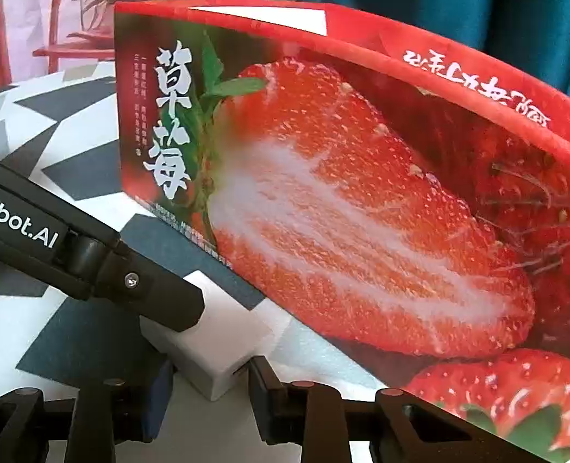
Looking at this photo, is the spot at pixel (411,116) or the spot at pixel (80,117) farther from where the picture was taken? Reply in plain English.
Between the spot at pixel (411,116) and the spot at pixel (80,117), the greater distance from the camera belongs to the spot at pixel (80,117).
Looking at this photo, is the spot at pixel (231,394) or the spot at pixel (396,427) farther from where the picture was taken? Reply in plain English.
Between the spot at pixel (231,394) and the spot at pixel (396,427), the greater distance from the camera belongs to the spot at pixel (231,394).
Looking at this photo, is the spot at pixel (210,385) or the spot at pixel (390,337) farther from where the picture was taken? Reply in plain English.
Between the spot at pixel (210,385) and the spot at pixel (390,337), the greater distance from the camera belongs to the spot at pixel (390,337).
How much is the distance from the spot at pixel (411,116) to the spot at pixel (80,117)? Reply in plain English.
Measured point to point, the spot at pixel (411,116) and the spot at pixel (80,117) are 346 mm apart.
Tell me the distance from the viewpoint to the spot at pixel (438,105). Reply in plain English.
From the viewpoint of this photo, the spot at pixel (438,105) is 115 mm away.
